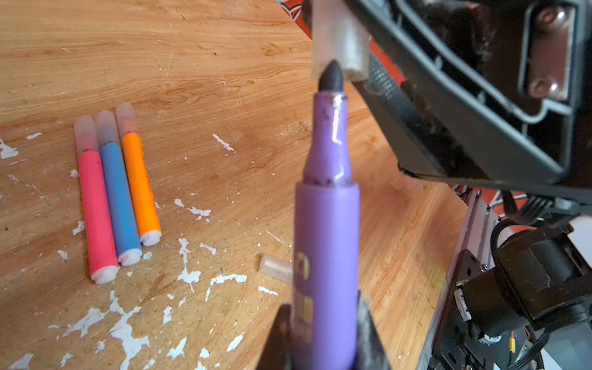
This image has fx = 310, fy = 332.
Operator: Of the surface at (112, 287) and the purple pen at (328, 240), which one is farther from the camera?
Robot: the surface at (112, 287)
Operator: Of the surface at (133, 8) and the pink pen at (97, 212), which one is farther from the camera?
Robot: the surface at (133, 8)
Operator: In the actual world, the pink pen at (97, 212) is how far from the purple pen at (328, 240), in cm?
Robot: 22.9 cm
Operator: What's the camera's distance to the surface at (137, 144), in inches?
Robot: 11.2 in
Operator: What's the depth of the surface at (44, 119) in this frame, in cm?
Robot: 26.9 cm
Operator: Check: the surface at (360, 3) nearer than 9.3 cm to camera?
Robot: yes
